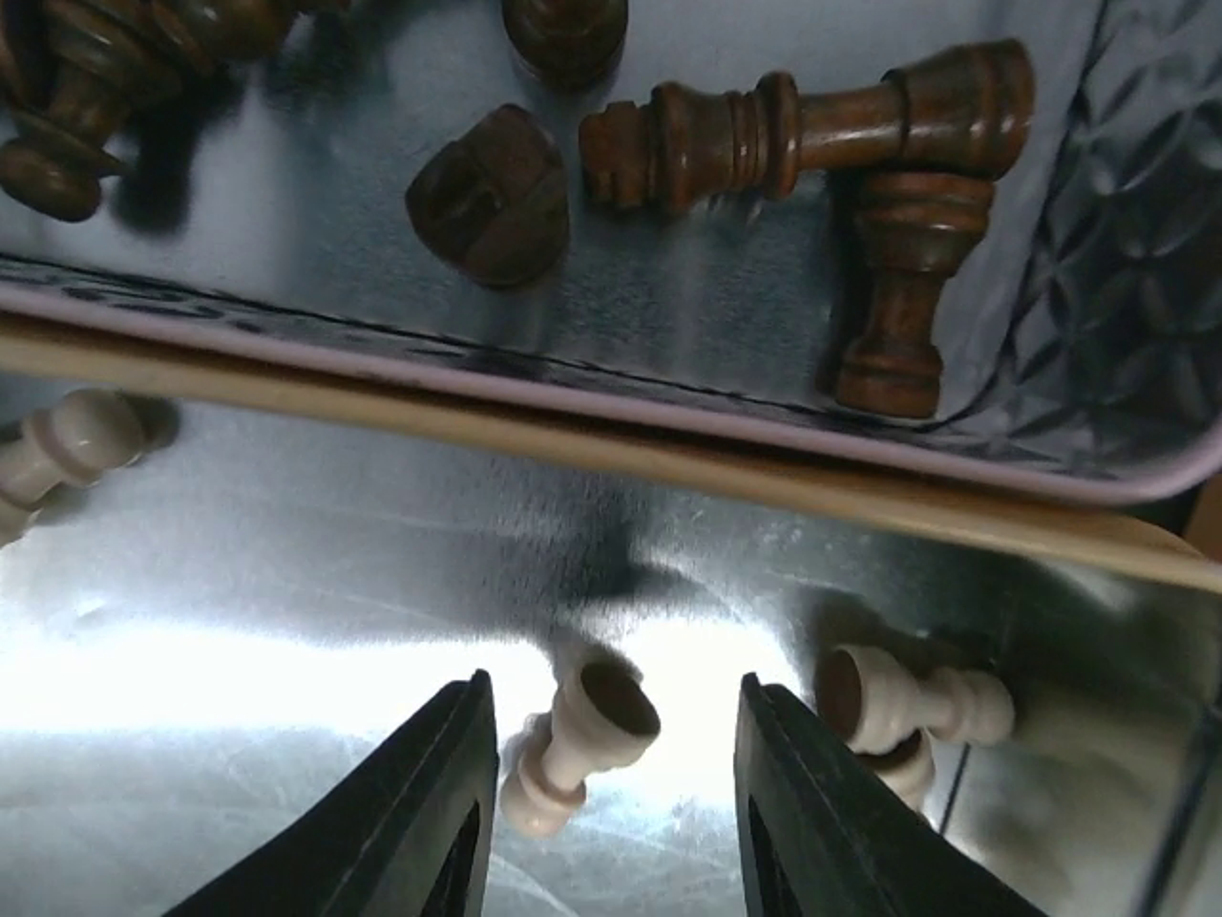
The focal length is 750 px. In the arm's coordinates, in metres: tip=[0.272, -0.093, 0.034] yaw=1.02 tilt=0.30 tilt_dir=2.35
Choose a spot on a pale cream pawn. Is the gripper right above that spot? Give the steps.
Pale cream pawn: at (73, 440)
Spot straight below the gripper: (611, 659)
Gap right in the picture ≈ -0.071 m
Gap up in the picture ≈ 0.035 m
Picture right, in the arm's axes = (cos(yaw), sin(yaw)) = (cos(1.02), sin(1.02)) = (0.523, 0.852)
Picture up, in the arm's axes = (-sin(yaw), cos(yaw)) = (-0.852, 0.523)
Move = gap right · picture right + gap up · picture up = -0.071 · (0.523, 0.852) + 0.035 · (-0.852, 0.523) = (-0.067, -0.042) m
Goal = tip + move = (0.272, -0.093) + (-0.067, -0.042) = (0.205, -0.135) m
Distance to move = √((-0.067)² + (-0.042)²) = 0.079 m
Lined up (within 0.02 m)? 0.079 ≥ 0.02, so no
